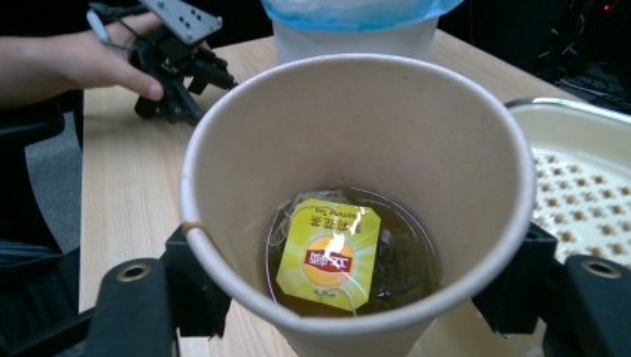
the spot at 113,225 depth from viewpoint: 29.7 centimetres
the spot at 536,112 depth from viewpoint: 19.4 centimetres
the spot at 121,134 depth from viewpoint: 39.5 centimetres
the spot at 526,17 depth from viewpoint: 140.8 centimetres
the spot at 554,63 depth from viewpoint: 161.3 centimetres
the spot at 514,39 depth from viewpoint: 149.0 centimetres
